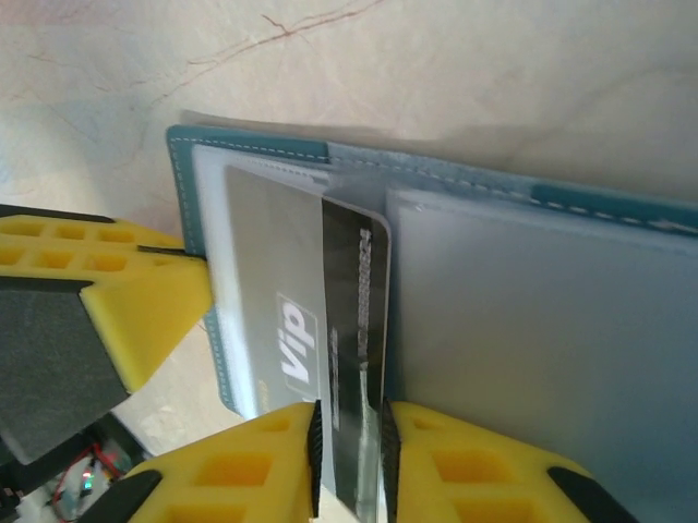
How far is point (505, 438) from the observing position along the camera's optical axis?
7.2 cm

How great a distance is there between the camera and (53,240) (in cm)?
12.0

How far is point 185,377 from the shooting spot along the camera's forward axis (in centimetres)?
19.9

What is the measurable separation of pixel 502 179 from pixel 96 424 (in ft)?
1.246

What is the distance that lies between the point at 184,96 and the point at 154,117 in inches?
0.80

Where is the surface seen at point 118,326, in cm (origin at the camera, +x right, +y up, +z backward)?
(-5.8, -1.6, -10.9)

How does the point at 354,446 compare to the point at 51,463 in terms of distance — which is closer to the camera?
the point at 354,446

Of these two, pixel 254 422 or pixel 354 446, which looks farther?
pixel 354 446

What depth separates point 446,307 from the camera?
3.13 inches

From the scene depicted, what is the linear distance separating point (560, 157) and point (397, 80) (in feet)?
0.100

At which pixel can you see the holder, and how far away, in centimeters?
(545, 316), 6.8 centimeters

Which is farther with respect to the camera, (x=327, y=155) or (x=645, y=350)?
(x=327, y=155)

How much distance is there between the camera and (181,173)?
12.2 cm

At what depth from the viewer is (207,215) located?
0.391 ft

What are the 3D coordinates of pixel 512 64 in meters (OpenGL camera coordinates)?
(0.025, 0.029, -0.063)

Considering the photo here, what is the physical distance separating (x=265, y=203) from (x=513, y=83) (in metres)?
0.058

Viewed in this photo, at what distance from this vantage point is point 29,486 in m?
0.323

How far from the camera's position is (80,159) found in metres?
0.182
